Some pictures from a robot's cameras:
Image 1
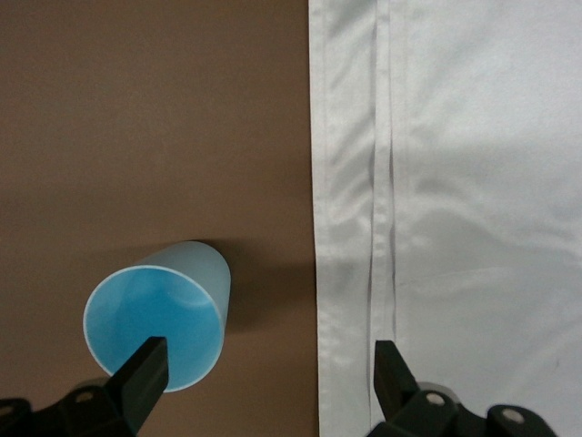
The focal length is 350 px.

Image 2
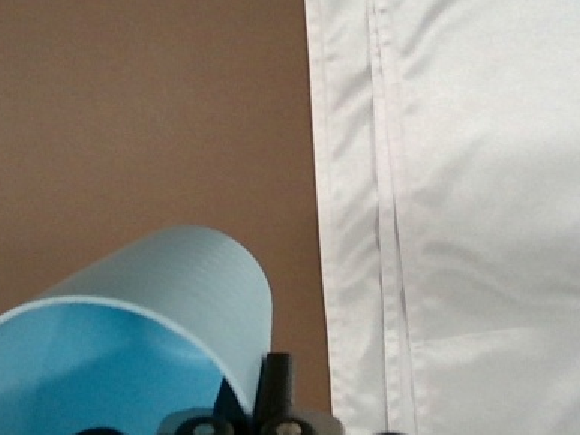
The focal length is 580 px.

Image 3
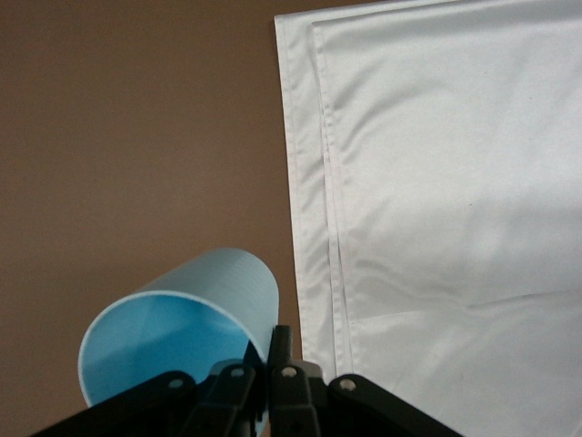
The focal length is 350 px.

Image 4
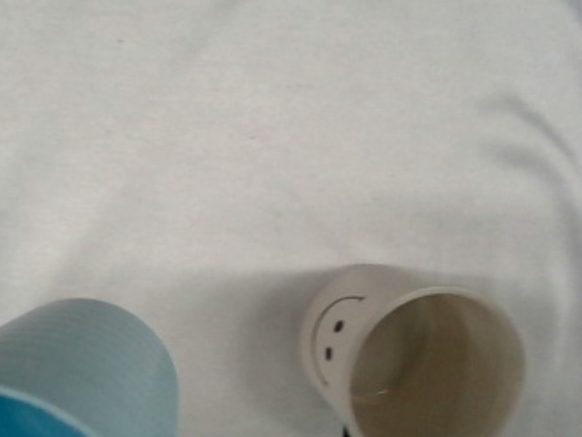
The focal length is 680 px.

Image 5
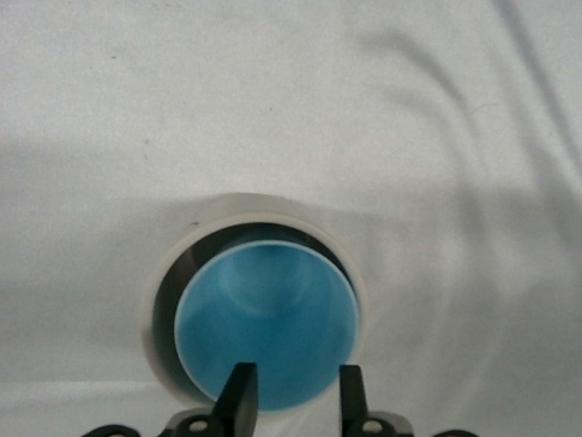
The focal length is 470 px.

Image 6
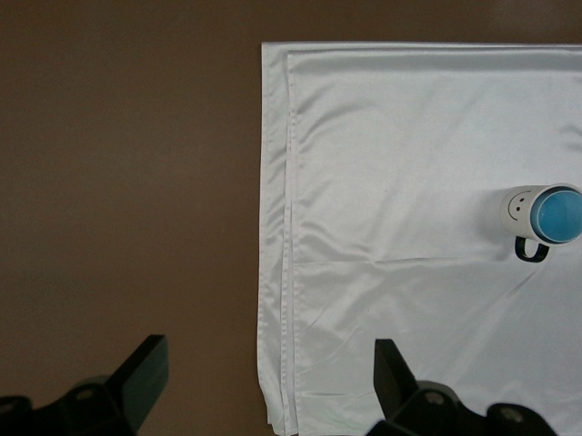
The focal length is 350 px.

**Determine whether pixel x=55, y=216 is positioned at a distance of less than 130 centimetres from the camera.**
Yes.

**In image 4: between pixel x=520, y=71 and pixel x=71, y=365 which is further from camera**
Pixel x=520, y=71.

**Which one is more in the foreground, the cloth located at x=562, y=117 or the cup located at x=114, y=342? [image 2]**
The cup.

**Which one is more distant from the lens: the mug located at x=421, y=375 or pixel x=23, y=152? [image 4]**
The mug located at x=421, y=375.

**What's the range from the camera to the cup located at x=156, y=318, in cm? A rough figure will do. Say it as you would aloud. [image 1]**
Twenty-five centimetres.

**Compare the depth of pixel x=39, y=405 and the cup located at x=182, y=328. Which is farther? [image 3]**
Pixel x=39, y=405.

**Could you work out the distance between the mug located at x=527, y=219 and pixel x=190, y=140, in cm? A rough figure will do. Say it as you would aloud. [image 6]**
Fifty-five centimetres.

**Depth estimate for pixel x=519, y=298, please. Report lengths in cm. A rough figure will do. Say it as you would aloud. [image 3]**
Forty-three centimetres.

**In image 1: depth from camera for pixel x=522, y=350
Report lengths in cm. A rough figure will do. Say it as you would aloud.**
Twenty-eight centimetres.

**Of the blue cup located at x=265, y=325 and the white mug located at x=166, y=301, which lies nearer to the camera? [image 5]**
The white mug.

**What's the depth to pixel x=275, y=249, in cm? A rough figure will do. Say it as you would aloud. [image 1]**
Twenty-six centimetres.

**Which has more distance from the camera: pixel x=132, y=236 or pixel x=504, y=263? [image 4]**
Pixel x=504, y=263.

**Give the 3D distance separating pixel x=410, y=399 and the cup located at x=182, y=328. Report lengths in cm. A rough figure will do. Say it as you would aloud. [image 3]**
Thirty-five centimetres.

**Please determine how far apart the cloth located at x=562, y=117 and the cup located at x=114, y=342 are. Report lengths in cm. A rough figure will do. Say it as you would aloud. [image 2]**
Thirty-four centimetres.

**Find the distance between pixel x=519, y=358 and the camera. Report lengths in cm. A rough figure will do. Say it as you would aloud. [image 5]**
Thirty-one centimetres.

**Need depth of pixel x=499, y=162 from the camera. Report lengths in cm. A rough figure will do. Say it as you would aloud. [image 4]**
Forty-two centimetres.

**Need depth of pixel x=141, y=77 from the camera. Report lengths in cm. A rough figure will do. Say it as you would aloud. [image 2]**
Forty-two centimetres.

